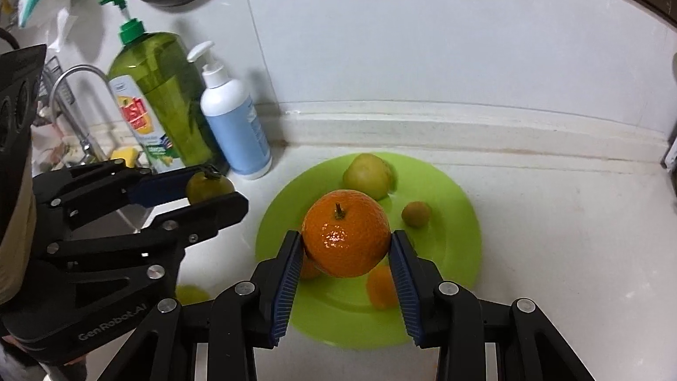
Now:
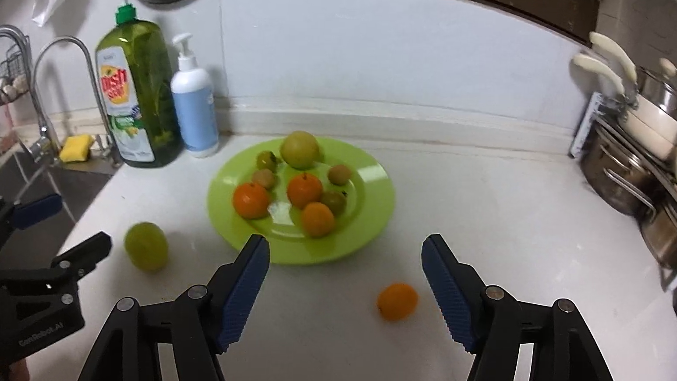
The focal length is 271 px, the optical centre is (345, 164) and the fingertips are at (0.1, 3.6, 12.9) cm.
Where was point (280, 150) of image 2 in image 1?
[343, 179]
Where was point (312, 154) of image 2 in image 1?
[382, 186]
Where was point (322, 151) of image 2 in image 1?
[395, 178]
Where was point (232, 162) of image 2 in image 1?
[285, 194]
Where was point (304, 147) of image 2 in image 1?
[372, 178]
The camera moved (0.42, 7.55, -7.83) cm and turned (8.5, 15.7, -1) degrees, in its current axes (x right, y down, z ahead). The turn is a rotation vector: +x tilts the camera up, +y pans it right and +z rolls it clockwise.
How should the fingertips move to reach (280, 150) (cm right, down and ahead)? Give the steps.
Match in image 1: (343, 179)
Lens distortion: small
Corrected for the turn = (343, 179) rotated by (-8.5, -15.7, 1) degrees = (265, 221)
Parallax in y = 221 - 150 = 71 px
Pixels from centre = 221 - 164 = 57 px
Depth = (focal length × move down - pixels from centre × move ahead) / parallax = (271 × 7.55 - 57 × (-7.83)) / 71 = (2046.05 - (-446.31)) / 71 = 2492.36 / 71 = 35.1 cm
Right of the camera ≈ -8.7 cm
Down from the camera ≈ -1.8 cm
Offset = (right, down, depth) - fingertips = (-8.7, -1.8, 35.1) - (0.1, 3.6, 12.9) = (-8.8, -5.4, 22.2) cm
Between the fingers? no
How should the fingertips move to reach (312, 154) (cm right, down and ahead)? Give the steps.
Match in image 1: (382, 186)
Lens distortion: small
Corrected for the turn = (382, 186) rotated by (-8.5, -15.7, 1) degrees = (306, 228)
Parallax in y = 228 - 154 = 74 px
Pixels from centre = 228 - 164 = 64 px
Depth = (focal length × move down - pixels from centre × move ahead) / parallax = (271 × 7.55 - 64 × (-7.83)) / 74 = (2046.05 - (-501.12)) / 74 = 2547.17 / 74 = 34.4 cm
Right of the camera = (x - centre x) × depth / focal length = (312 - 345) × 34.4 / 271 = -4.2 cm
Down from the camera = (y - centre y) × depth / focal length = (154 - 164) × 34.4 / 271 = -1.3 cm
Offset = (right, down, depth) - fingertips = (-4.2, -1.3, 34.4) - (0.1, 3.6, 12.9) = (-4.3, -4.9, 21.5) cm
Between the fingers? no
